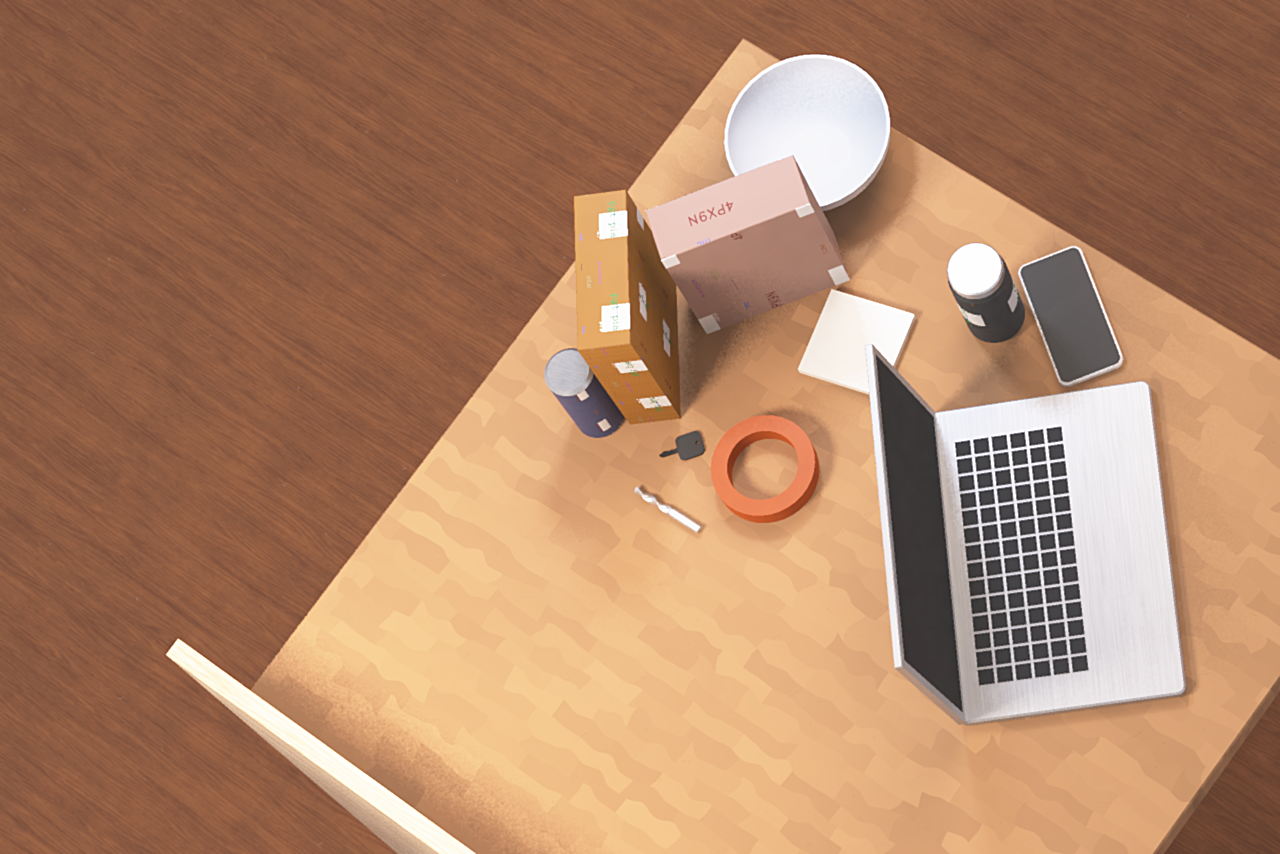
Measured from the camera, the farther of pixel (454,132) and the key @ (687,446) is pixel (454,132).
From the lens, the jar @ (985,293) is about 4.21m away.
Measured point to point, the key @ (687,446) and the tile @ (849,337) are 0.20m apart.
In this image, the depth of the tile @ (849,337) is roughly 4.36m.
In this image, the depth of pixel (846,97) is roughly 4.45m.
